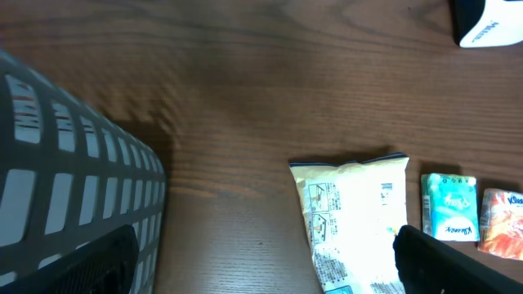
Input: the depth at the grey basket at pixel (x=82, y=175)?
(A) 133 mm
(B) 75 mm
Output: A
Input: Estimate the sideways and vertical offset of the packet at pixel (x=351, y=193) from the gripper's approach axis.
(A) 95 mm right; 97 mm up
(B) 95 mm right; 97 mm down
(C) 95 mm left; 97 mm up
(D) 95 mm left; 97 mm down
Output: B
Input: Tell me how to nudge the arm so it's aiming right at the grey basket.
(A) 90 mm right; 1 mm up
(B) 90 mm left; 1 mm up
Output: B
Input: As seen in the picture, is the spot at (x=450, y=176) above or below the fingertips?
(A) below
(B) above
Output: B
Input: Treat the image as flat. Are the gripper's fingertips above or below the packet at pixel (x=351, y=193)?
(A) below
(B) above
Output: A
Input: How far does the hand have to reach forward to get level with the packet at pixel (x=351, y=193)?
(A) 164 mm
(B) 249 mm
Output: A
